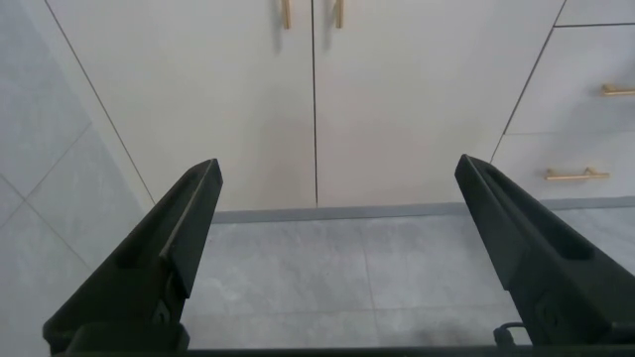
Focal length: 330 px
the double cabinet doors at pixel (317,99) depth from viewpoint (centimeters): 64
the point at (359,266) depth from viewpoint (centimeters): 88
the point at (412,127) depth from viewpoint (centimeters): 70
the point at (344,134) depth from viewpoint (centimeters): 70
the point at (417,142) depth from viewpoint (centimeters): 73
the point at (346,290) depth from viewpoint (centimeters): 84
